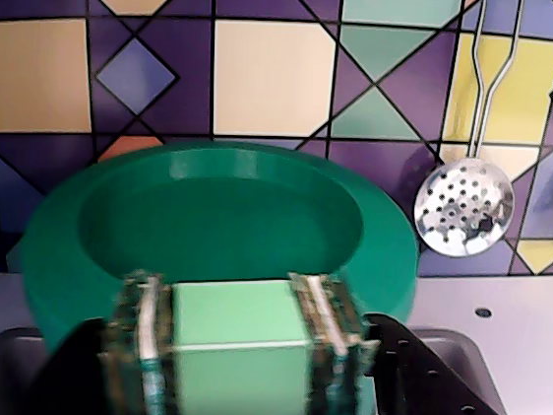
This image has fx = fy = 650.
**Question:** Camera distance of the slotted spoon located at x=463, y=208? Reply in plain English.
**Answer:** The slotted spoon located at x=463, y=208 lies at roughly 33.5 cm from the camera.

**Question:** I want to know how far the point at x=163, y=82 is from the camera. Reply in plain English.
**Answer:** The point at x=163, y=82 is at a depth of 31.5 cm.

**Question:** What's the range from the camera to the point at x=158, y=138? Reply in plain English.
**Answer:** The point at x=158, y=138 lies at roughly 32.7 cm from the camera.

